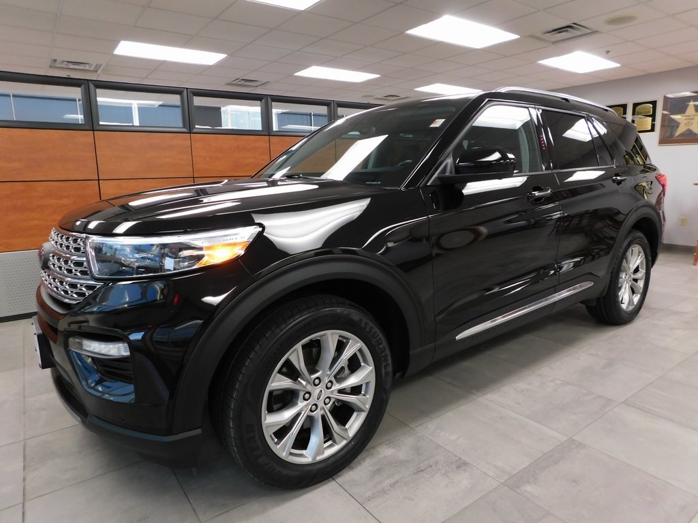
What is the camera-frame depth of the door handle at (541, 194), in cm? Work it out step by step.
Edges: (528, 194), (552, 194)
Real size across the view ~ 13.3 cm
Size in the image = 552 - 528 = 24 px
Focal length ~ 460 px
Depth = focal length * real size / size in the image = 460 * 13.3 / 24 = 254.9 cm
